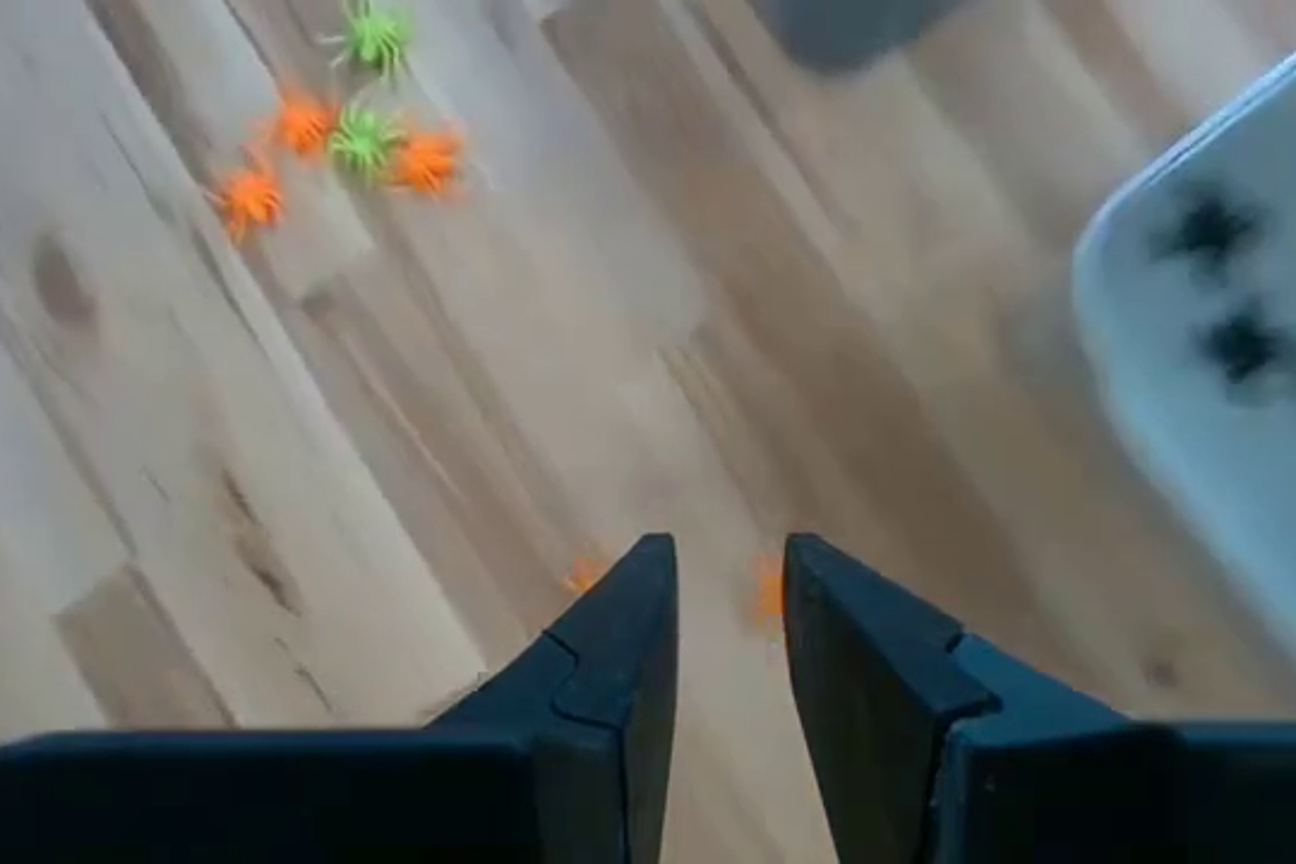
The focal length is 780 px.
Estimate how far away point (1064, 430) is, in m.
0.242
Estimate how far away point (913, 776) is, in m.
0.064
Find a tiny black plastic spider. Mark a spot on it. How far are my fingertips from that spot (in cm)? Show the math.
Where the fingertips would meet: at (738, 564), depth ≈ 10.9 cm
Tiny black plastic spider: at (1218, 231), depth ≈ 23.5 cm
Ahead = object depth - fingertip depth = 23.5 - 10.9 = 12.6 cm
Right of the fingertips ≈ 15.9 cm
Down from the fingertips ≈ -8.0 cm
Total distance = sqrt(ahead^2 + right^2 + down^2) = sqrt(12.6^2 + 15.9^2 + (-8.0)^2) = 21.8 cm
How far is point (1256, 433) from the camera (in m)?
0.234
